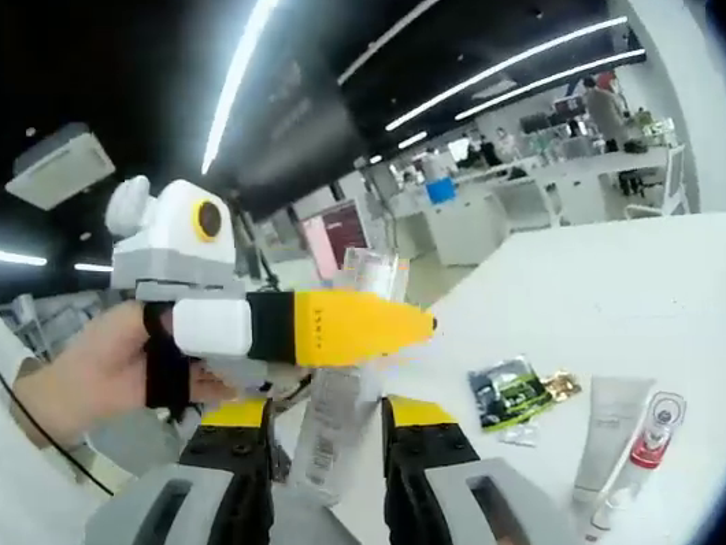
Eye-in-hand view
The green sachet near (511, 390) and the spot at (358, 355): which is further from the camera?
the green sachet near (511, 390)
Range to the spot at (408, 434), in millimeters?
77 mm
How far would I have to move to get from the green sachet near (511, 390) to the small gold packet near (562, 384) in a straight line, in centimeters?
9.1 cm
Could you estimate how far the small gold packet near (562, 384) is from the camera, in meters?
0.363 m
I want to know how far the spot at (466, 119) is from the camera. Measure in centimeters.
460.1 cm
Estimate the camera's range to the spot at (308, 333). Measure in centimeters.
9.9 cm
